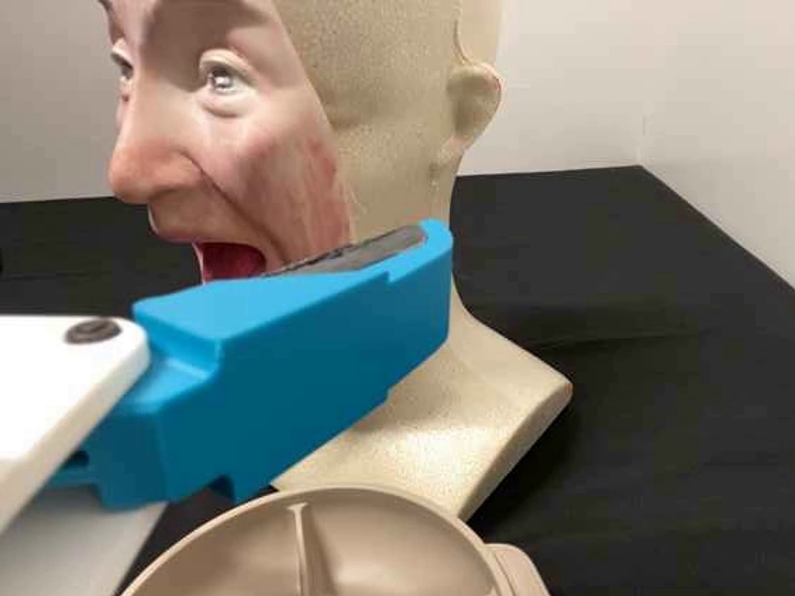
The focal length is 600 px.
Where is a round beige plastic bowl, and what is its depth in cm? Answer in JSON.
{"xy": [340, 581], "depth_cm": 31.3}
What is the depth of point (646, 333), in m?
0.52
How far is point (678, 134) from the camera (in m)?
0.80
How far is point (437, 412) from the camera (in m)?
0.35
